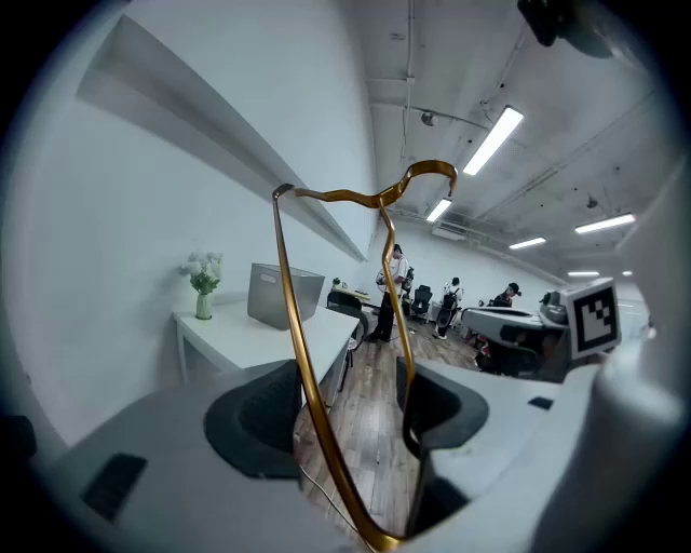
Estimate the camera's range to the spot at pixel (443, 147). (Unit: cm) 193.9
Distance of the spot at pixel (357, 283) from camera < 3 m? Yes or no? no
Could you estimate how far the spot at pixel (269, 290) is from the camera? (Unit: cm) 61.7
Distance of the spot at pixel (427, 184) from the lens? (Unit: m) 3.116
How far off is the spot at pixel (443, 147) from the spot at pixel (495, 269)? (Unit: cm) 436.0
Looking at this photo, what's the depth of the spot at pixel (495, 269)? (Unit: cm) 419.5
